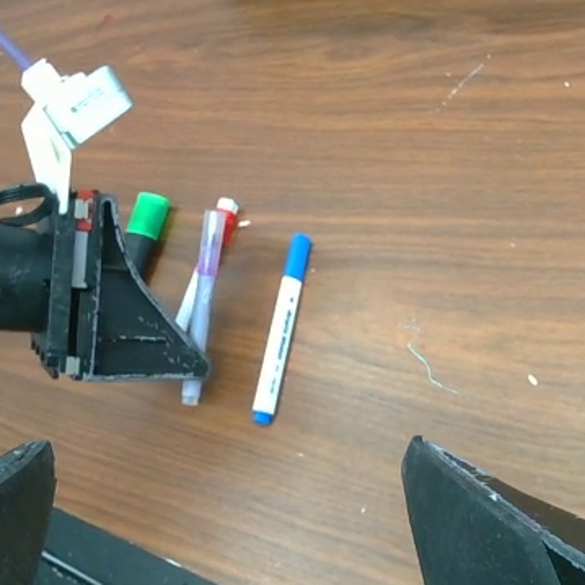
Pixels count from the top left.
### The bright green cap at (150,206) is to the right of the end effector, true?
No.

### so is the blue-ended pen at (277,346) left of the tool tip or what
No.

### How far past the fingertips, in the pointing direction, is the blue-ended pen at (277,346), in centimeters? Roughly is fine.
19 cm.

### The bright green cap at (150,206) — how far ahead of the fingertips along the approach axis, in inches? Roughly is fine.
12 in.

